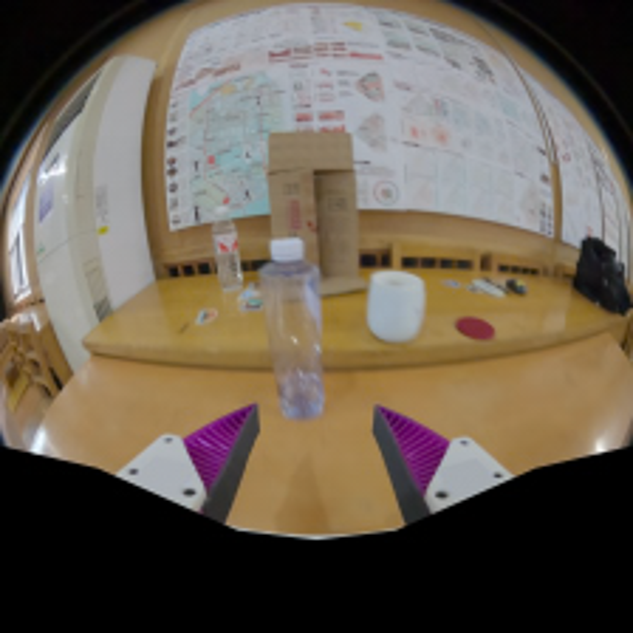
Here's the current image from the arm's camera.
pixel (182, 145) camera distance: 63.2 cm
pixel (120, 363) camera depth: 41.8 cm
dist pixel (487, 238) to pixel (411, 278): 66.2 cm
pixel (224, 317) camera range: 49.9 cm
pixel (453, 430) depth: 27.0 cm
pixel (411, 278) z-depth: 38.9 cm
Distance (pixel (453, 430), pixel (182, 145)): 109.5 cm
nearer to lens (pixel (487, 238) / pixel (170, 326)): pixel (170, 326)
